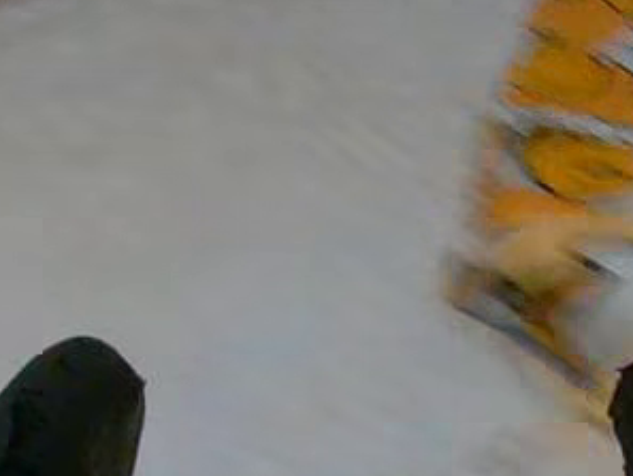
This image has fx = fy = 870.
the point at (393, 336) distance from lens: 46.1 cm
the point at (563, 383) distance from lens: 41.3 cm
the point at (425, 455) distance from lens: 37.9 cm
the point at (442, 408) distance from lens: 40.6 cm
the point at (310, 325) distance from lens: 47.8 cm
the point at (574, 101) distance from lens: 73.8 cm
